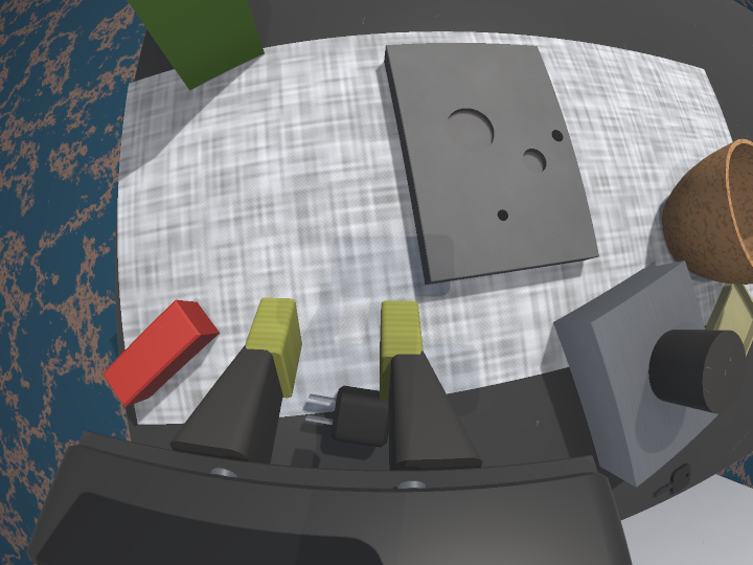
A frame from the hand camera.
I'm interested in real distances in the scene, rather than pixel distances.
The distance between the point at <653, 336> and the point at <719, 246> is 3.0 inches.
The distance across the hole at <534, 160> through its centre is 0.7 inches.
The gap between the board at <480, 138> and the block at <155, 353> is 5.0 inches.
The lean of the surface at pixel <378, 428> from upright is 90 degrees.
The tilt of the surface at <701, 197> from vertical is 4 degrees.
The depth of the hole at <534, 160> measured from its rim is 0.2 inches.
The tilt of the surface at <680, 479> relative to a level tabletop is 1 degree.
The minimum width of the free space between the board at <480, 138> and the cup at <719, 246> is 2.9 inches.
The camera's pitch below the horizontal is 84 degrees.
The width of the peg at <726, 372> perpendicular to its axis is 1.8 inches.
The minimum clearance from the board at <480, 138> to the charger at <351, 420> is 2.6 inches.
